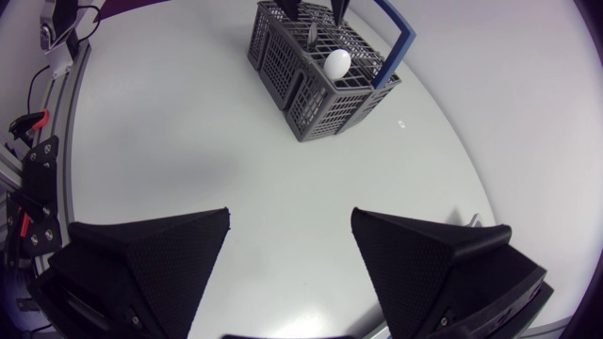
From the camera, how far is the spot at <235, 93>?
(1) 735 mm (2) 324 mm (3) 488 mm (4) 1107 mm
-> 2
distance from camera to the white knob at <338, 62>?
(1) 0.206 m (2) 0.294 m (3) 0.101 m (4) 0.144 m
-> 1
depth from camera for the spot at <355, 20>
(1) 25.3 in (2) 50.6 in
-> 1
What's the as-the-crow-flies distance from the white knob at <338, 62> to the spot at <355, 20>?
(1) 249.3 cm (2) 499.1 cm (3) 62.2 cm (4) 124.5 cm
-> 3
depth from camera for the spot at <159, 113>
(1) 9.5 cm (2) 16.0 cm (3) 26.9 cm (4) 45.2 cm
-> 3
